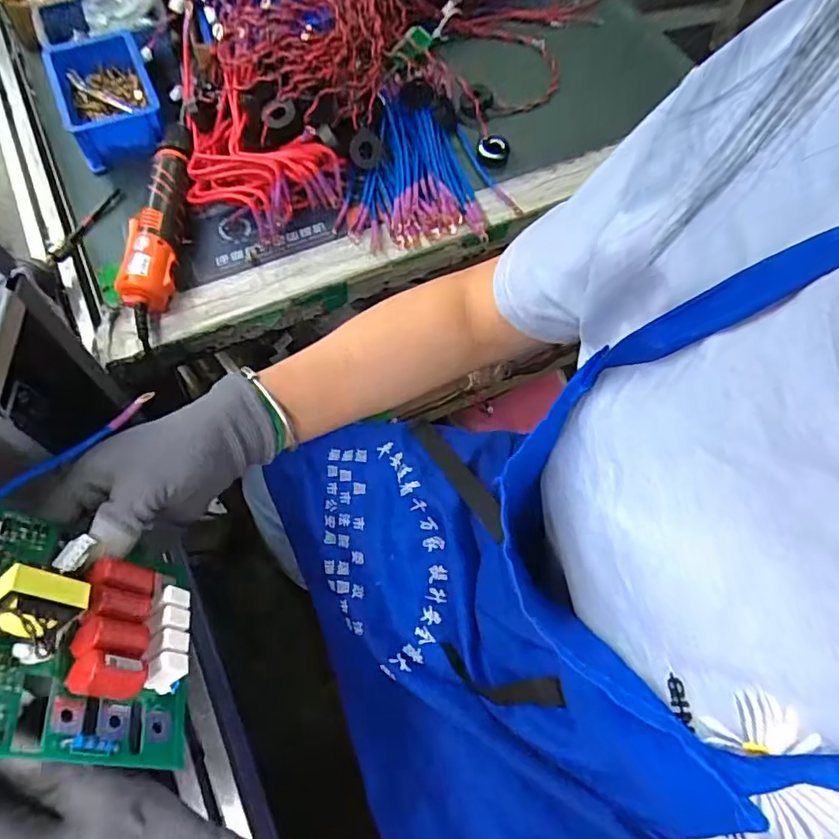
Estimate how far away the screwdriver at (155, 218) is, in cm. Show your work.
Opposite edges: (184, 128), (140, 308)
Real size across the line of sight ≈ 18.7 cm
Apparent size = √((184 - 140)² + (308 - 128)²) = 185 px
Focal length ≈ 560 px
Depth = focal length · real size / apparent size = 560 · 18.7 / 185 = 56.6 cm
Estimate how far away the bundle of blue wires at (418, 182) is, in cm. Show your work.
Opposite edges: (342, 205), (517, 205)
Real size across the line of sight ≈ 19.0 cm
Apparent size = 517 - 342 = 175 px
Depth = focal length · real size / apparent size = 560 · 19.0 / 175 = 60.8 cm
